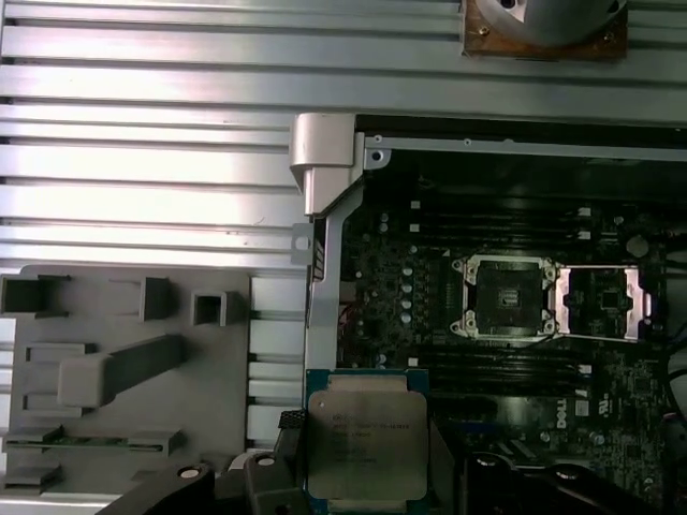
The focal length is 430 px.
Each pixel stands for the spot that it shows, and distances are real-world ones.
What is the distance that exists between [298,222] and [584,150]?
0.246 m

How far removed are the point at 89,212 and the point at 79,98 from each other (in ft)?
0.378

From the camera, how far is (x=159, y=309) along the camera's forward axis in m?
0.381

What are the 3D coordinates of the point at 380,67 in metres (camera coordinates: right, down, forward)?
(0.038, -0.191, 0.415)

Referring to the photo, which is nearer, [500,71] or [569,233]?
[569,233]

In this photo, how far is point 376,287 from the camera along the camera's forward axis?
38.0 centimetres

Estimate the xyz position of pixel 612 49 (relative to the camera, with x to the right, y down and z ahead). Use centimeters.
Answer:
(26.0, -20.4, 40.4)

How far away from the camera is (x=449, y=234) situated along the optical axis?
381mm

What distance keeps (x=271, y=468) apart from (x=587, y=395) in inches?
14.32

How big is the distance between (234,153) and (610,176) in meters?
0.314

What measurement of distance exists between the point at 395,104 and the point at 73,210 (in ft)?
1.076

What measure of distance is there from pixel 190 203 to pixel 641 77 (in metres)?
0.455

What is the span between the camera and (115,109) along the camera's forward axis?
0.414m

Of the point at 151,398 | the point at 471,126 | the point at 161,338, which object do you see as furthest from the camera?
the point at 151,398

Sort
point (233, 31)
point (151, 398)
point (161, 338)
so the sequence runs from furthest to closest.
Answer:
1. point (233, 31)
2. point (151, 398)
3. point (161, 338)

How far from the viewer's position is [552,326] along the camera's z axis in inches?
14.57

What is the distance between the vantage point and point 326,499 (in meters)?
0.150

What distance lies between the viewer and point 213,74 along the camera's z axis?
415 millimetres

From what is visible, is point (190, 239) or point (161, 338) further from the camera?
point (190, 239)

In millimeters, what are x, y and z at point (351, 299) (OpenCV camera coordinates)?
(8, 31, 352)

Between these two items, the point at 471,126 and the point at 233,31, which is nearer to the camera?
the point at 471,126

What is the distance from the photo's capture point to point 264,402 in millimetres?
396

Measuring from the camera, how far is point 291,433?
0.133 metres
